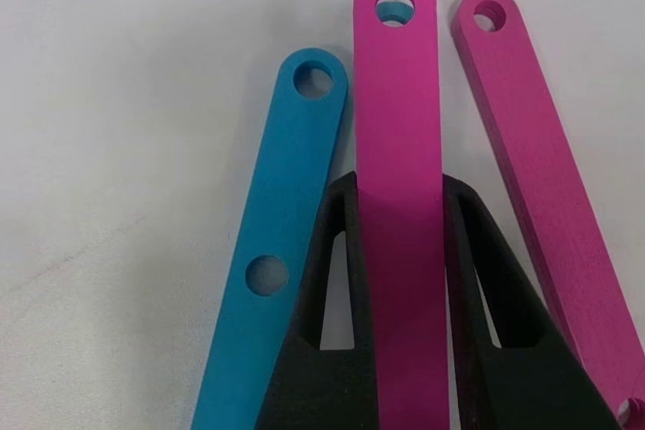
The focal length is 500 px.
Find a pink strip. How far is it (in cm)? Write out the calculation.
Location: (583, 296)
Endpoints: (522, 231), (590, 206)
Size in pixels = √((590 - 522)² + (231 - 206)²) = 72 px
Physical size ≈ 1.9 cm
Depth = focal length · physical size / size in pixels = 500 · 1.9 / 72 = 13.2 cm
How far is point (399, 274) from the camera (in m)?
0.11
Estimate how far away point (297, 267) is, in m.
0.12
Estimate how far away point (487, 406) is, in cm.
7.2
